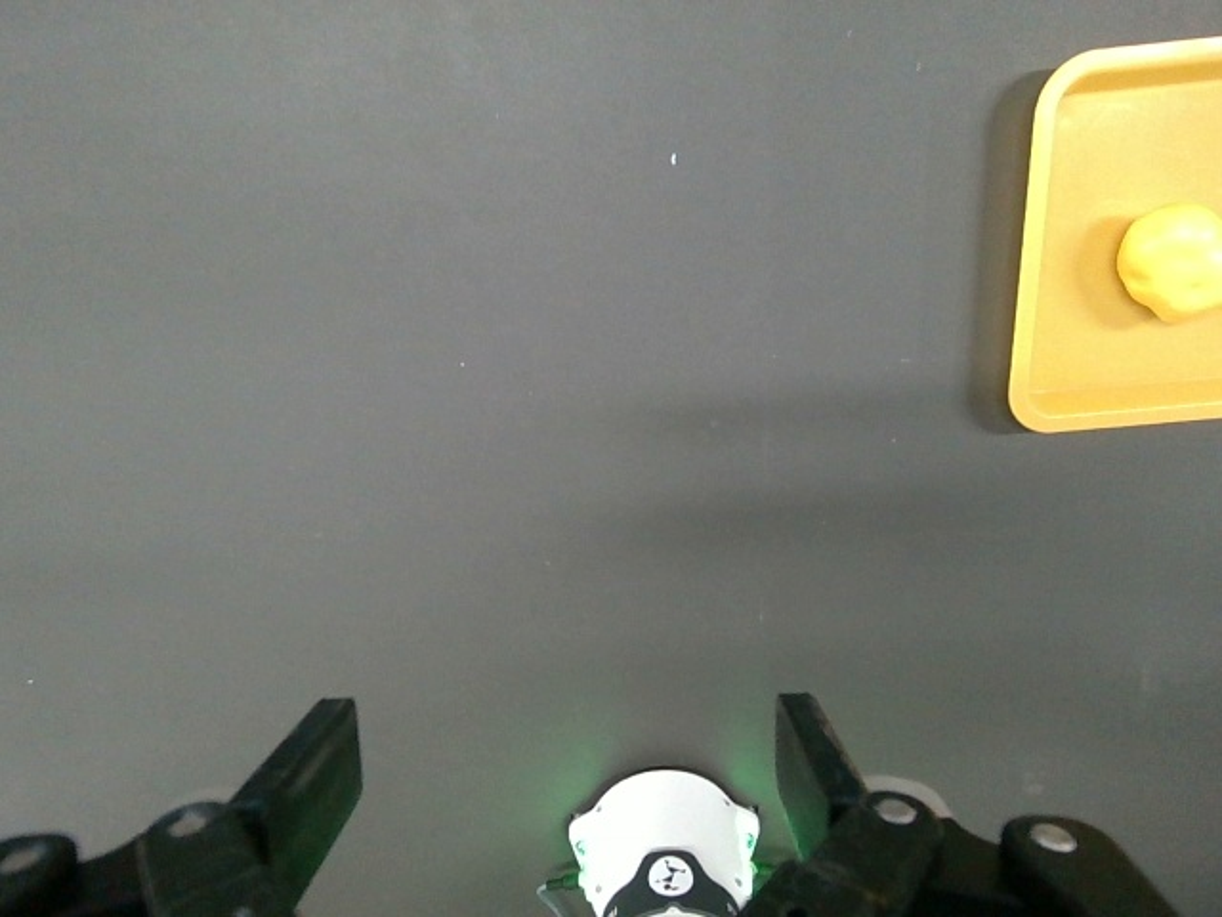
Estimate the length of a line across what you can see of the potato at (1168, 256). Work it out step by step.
Real span: about 8.0 cm
Edges: (1168, 205), (1168, 321)
Span in the image = 321 - 205 = 116 px
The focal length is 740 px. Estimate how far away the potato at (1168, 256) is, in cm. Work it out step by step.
Depth = focal length * real span / span in the image = 740 * 8.0 / 116 = 51.0 cm
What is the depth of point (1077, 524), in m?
0.62
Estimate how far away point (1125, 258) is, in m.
0.52
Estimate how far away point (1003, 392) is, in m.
0.58
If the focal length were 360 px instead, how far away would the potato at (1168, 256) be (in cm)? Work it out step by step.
Depth = focal length * real span / span in the image = 360 * 8.0 / 116 = 24.8 cm
